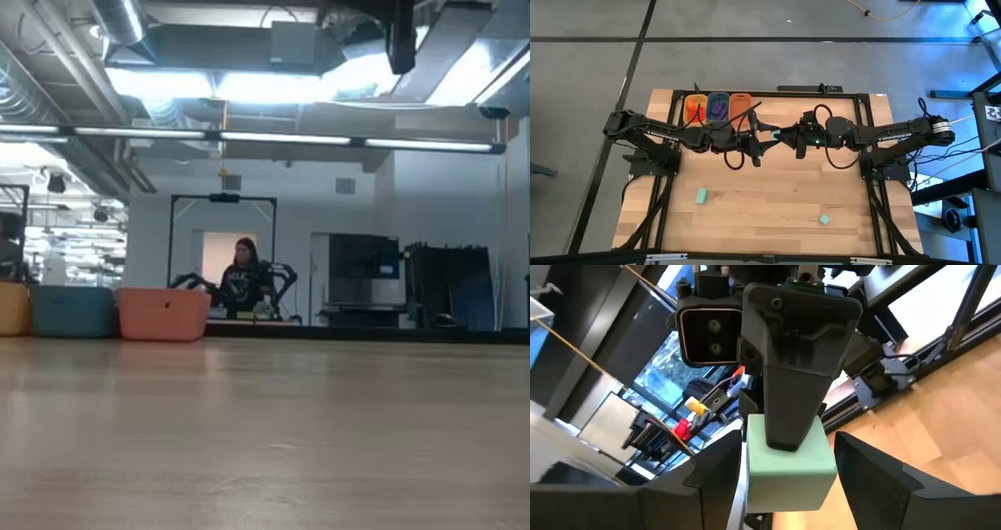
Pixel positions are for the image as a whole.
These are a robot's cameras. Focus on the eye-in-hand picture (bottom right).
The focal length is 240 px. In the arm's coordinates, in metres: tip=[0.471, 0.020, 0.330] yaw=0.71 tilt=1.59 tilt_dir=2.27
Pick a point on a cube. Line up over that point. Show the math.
Cube: at (788, 463)
Spot straight below the gripper: (789, 441)
Offset right in the image ≈ -0.002 m
Offset up in the image ≈ -0.016 m
Image right, in the arm's axes = (cos(yaw), sin(yaw)) = (cos(0.71), sin(0.71)) = (0.758, 0.652)
Image up, in the arm's axes = (-sin(yaw), cos(yaw)) = (-0.652, 0.758)
Move = offset right × image right + offset up × image up = -0.002 × (0.758, 0.652) + (-0.016) × (-0.652, 0.758) = (0.009, -0.013) m
Goal = tip + move = (0.471, 0.020) + (0.009, -0.013) = (0.480, 0.007) m
Length of the move = √(0.009² + (-0.013)²) = 0.016 m
Lined up to begin with (within 0.02 m)? 0.016 < 0.02, so yes
